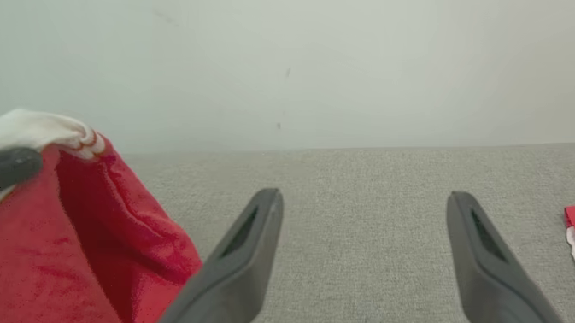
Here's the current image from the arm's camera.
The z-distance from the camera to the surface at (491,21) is 0.538 m.
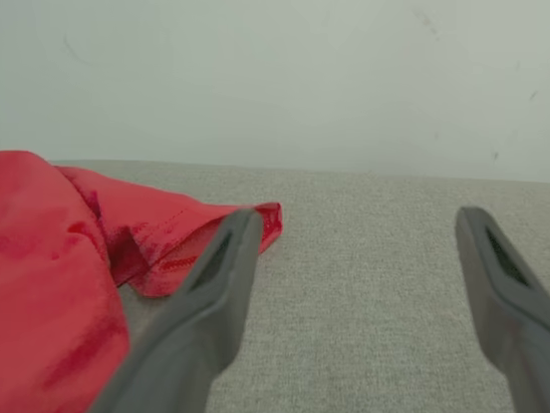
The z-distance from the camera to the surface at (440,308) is 0.248 m.
